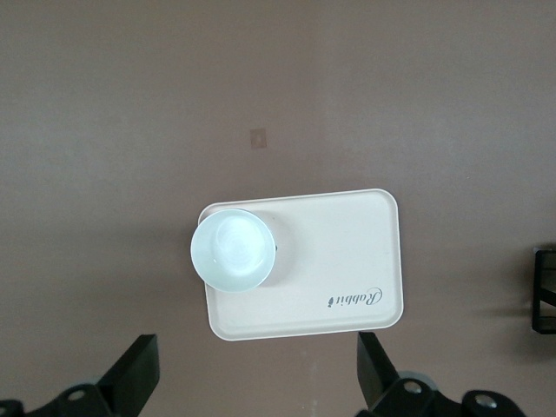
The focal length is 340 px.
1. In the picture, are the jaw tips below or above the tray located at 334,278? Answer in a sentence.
The jaw tips appear below the tray located at 334,278 in the picture.
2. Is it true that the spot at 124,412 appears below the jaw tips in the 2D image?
Yes.
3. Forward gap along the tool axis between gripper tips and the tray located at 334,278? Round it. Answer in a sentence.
The forward offset of the tray located at 334,278 from the gripper's fingertips along the tool axis is 14 inches.
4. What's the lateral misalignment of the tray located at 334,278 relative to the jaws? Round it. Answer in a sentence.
The left/right displacement of the tray located at 334,278 relative to the tool tip is 4 inches to the right.
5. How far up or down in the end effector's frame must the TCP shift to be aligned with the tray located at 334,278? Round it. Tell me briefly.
It's 3 inches down.
